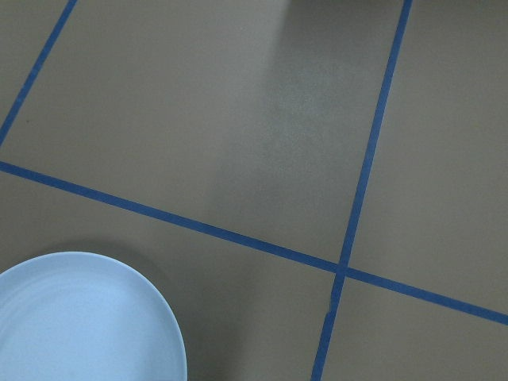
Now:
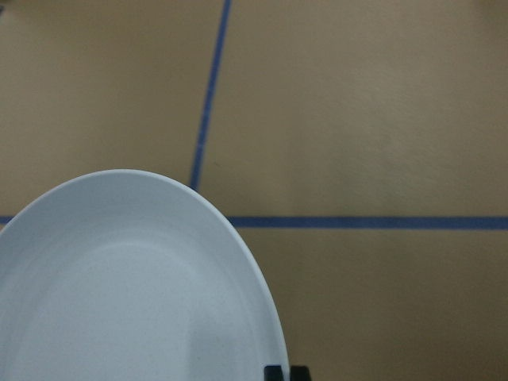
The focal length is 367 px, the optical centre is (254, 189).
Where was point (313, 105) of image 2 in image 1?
[117, 99]
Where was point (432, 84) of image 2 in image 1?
[206, 114]
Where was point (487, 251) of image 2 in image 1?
[182, 243]
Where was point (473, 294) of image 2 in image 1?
[160, 268]
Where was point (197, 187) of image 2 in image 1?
[2, 136]
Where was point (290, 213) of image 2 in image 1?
[67, 181]
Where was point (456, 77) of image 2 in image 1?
[223, 115]
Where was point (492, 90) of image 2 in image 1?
[239, 134]
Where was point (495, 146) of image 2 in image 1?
[221, 175]
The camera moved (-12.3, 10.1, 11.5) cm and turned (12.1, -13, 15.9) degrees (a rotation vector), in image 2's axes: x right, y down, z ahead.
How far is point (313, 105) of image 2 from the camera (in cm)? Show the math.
Same point in image 1: (117, 99)
Lens distortion: small
Without the rotation = (117, 99) rotated by (-12.1, 13, -15.9) degrees = (199, 207)
Shift in x = 199 − 313 = -114 px
Pixels from centre = 199 − 254 = -55 px
Depth = (focal length × move right − pixels from centre × move ahead) ÷ shift = (367 × (-12.3) − (-55) × 11.5) ÷ (-114) = (-4514.1 − (-632.5)) ÷ (-114) = -3881.6 ÷ (-114) = 34.0 cm
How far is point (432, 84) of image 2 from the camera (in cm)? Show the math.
Same point in image 1: (206, 114)
Lens distortion: small
Without the rotation = (206, 114) rotated by (-12.1, 13, -15.9) degrees = (281, 196)
Shift in x = 281 − 432 = -151 px
Pixels from centre = 281 − 254 = 27 px
Depth = (focal length × move right − pixels from centre × move ahead) ÷ shift = (367 × (-12.3) − 27 × 11.5) ÷ (-151) = (-4514.1 − 310.5) ÷ (-151) = -4824.6 ÷ (-151) = 32.0 cm
